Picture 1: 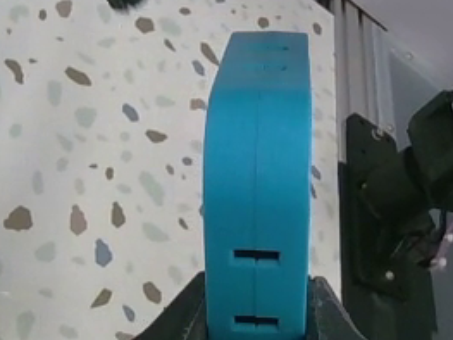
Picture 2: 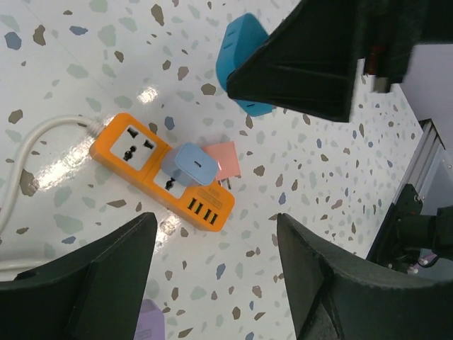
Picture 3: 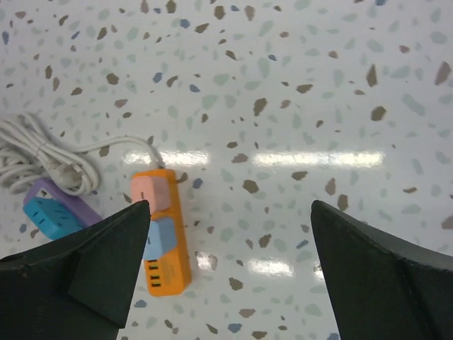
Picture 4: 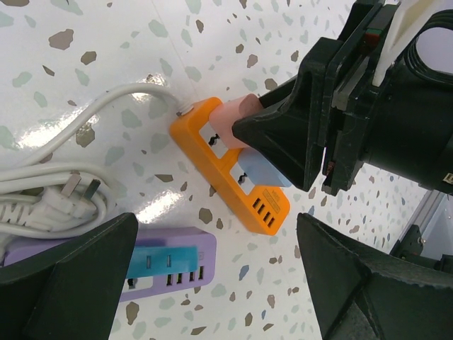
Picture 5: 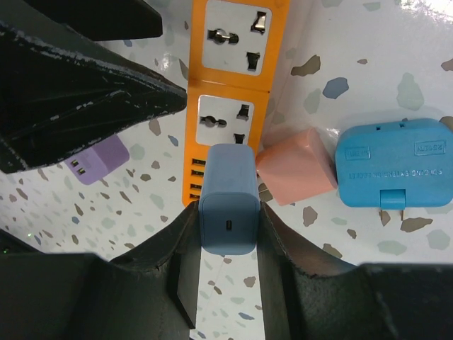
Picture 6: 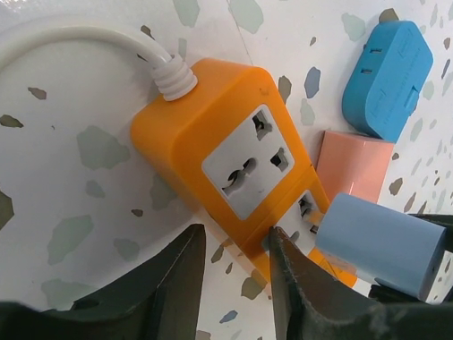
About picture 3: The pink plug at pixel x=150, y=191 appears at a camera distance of 0.310m.
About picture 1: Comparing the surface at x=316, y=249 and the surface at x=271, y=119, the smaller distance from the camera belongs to the surface at x=271, y=119.
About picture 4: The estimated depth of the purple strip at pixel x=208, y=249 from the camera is 0.256m.
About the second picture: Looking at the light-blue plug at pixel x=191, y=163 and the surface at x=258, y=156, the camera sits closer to the light-blue plug at pixel x=191, y=163.
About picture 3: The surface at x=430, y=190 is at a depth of 0.314m.
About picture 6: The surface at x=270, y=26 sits 0.154m from the camera.
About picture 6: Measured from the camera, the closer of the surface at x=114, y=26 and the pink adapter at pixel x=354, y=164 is the surface at x=114, y=26.
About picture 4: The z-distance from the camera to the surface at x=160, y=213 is 0.260m.
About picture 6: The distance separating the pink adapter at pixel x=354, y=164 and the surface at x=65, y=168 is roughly 0.136m.
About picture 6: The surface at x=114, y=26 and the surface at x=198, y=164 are 0.052m apart.
